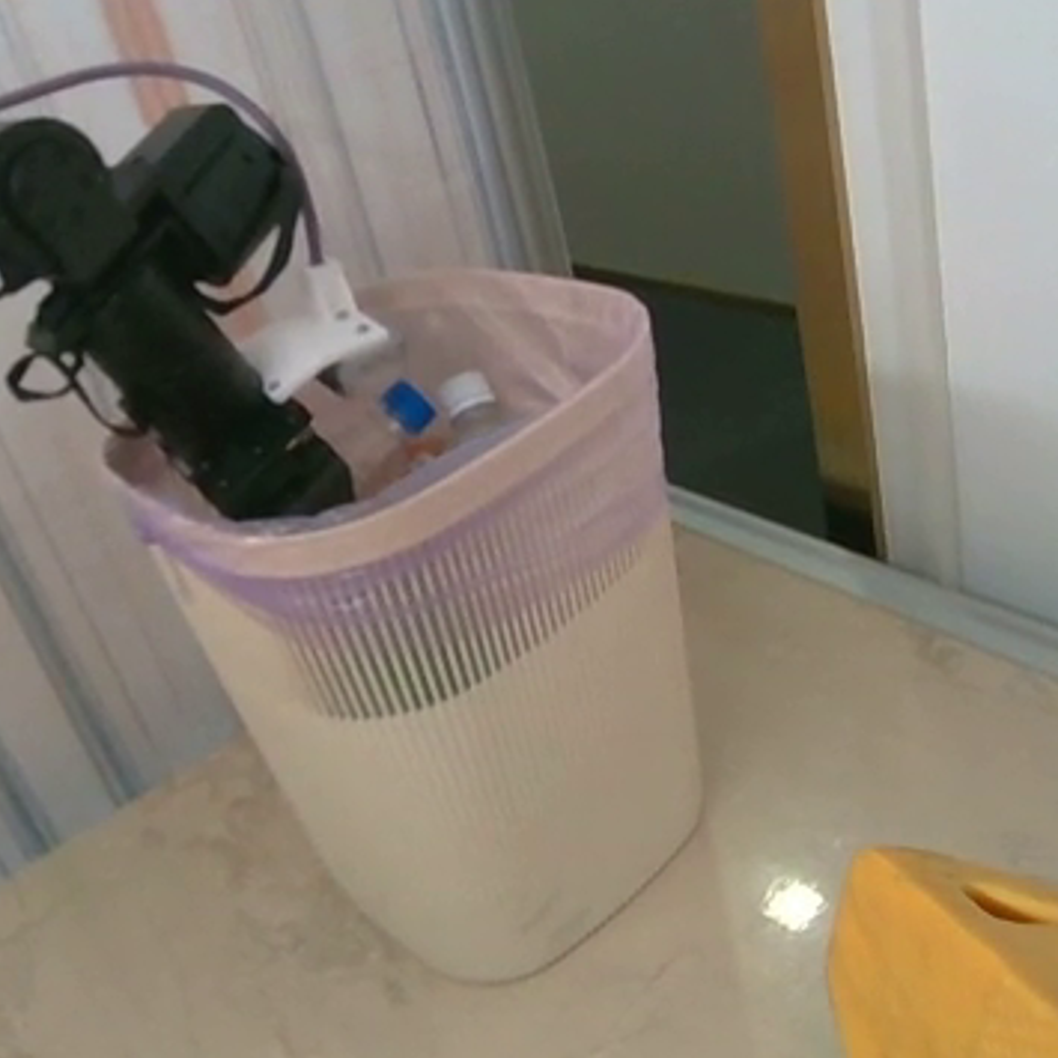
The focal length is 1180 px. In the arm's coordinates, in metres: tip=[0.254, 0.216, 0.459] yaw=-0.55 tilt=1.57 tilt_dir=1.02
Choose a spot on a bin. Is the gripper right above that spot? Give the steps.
Bin: pixel (451, 651)
Spot straight below the gripper: below the image
Offset right in the image ≈ -0.030 m
Offset up in the image ≈ 0.350 m
Image right, in the arm's axes = (cos(yaw), sin(yaw)) = (cos(-0.55), sin(-0.55)) = (0.853, -0.523)
Image up, in the arm's axes = (-sin(yaw), cos(yaw)) = (0.523, 0.853)
Move = offset right × image right + offset up × image up = -0.030 × (0.853, -0.523) + 0.350 × (0.523, 0.853) = (0.157, 0.314) m
Target = tip + move = (0.254, 0.216) + (0.157, 0.314) = (0.411, 0.530) m
Length of the move = √(0.157² + 0.314²) = 0.351 m
Lined up (within 0.02 m)? 0.351 ≥ 0.02, so no
